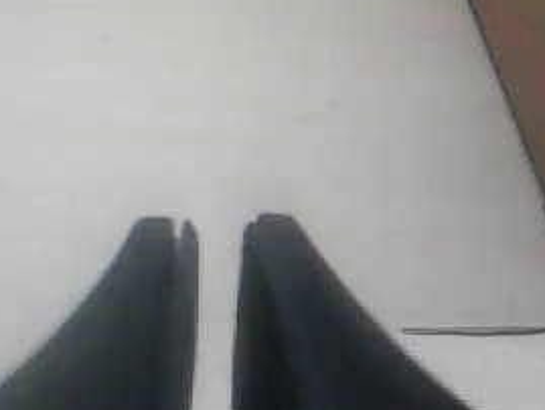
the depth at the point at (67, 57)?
roughly 51.8 cm
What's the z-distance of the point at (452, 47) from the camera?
roughly 50.3 cm
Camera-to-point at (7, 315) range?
roughly 38.1 cm
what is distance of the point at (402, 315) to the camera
roughly 36.9 cm
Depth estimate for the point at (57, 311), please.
roughly 38.1 cm
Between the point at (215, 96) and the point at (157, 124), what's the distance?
roughly 3.5 cm
